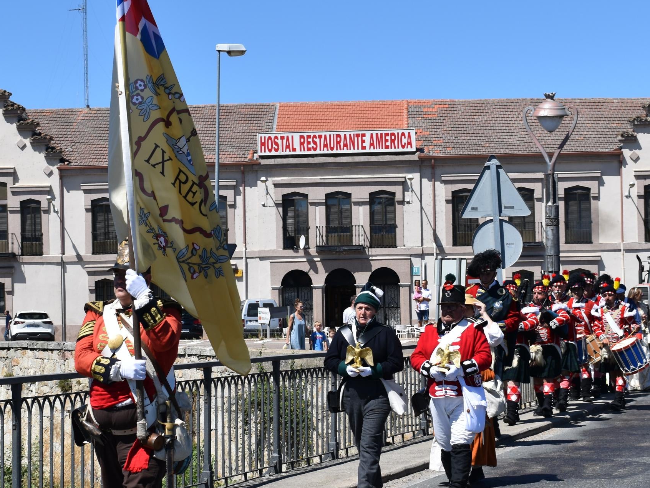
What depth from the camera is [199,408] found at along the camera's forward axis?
1121 centimetres

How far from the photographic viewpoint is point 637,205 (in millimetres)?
53293

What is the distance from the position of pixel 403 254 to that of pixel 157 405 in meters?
47.2

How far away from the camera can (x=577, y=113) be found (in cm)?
2292

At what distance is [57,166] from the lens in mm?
54873

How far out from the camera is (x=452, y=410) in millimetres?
9856

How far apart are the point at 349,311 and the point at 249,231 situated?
4392cm

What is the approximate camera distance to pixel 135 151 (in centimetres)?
675

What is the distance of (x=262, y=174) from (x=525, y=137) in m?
12.2

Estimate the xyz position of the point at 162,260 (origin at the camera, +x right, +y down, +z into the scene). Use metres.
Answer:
(-0.95, 0.10, 6.88)

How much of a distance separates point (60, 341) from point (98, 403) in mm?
47344

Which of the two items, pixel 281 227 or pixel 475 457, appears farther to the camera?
pixel 281 227

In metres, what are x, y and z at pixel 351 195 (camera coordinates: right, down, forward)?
(1.22, -2.23, 53.94)

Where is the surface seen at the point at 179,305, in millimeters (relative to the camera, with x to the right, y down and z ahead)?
(-857, 363, 6931)

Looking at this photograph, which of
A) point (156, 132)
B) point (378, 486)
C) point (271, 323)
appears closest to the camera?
point (156, 132)

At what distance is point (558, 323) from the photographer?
16.8 metres

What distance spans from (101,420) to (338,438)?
7.22 metres

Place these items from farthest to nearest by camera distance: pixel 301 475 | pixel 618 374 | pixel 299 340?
pixel 299 340
pixel 618 374
pixel 301 475

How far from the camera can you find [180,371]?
15.0m

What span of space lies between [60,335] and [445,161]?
63.4ft

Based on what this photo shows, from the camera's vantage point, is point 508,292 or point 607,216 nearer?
point 508,292

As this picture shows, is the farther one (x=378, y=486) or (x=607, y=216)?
(x=607, y=216)

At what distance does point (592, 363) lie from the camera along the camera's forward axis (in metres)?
18.7
